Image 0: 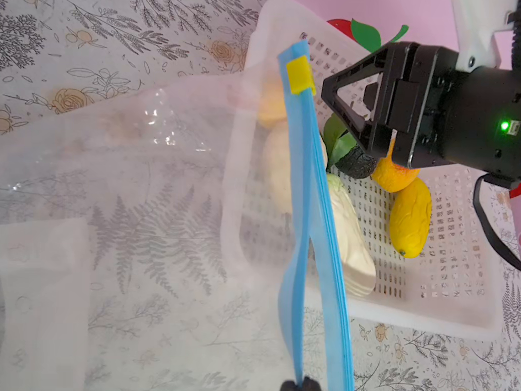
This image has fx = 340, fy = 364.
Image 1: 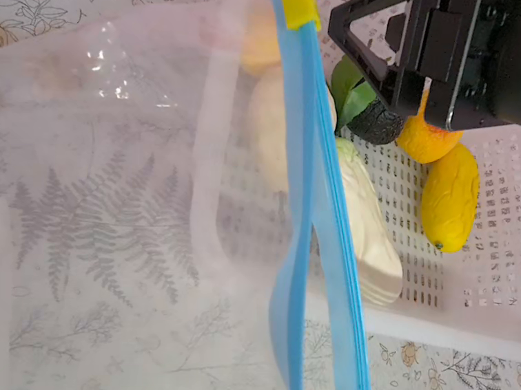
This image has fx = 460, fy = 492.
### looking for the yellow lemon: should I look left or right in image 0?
Right

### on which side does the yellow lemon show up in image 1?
Right

